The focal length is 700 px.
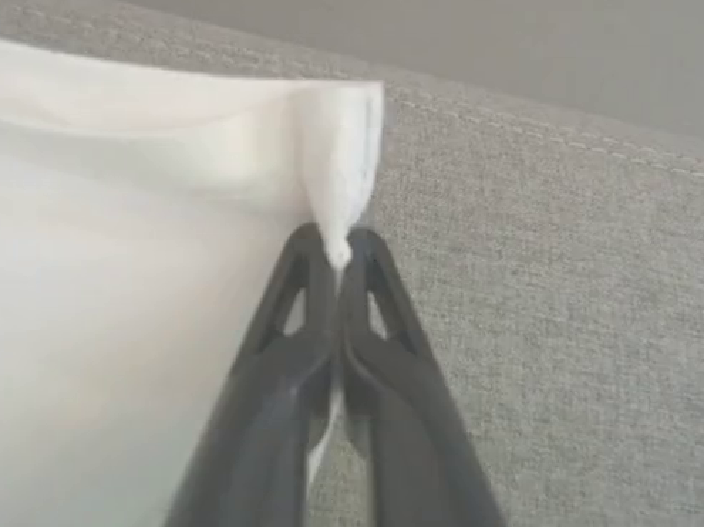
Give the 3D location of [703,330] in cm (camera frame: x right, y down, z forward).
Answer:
(7.7, 1.4, 16.1)

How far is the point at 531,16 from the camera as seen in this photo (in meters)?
0.54

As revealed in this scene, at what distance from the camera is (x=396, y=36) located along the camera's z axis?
513 millimetres

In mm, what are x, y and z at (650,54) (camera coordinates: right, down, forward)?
(240, -168, 559)

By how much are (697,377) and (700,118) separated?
1.539ft

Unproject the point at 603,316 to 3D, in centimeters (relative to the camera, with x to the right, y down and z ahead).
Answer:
(5.4, 1.1, 15.5)

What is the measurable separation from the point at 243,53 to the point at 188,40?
0.048 feet

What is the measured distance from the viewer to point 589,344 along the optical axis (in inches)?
5.99

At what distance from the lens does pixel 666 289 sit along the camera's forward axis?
0.533ft

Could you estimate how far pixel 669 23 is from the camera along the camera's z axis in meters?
0.57

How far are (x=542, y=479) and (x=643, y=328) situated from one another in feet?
0.13

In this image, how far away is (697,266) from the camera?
167mm

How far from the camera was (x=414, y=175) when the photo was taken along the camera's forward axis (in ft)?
0.53

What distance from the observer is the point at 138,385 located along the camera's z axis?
0.450 feet

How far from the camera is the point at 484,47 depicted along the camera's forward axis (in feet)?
1.73

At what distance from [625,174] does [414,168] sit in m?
0.05

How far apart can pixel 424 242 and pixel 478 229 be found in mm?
13
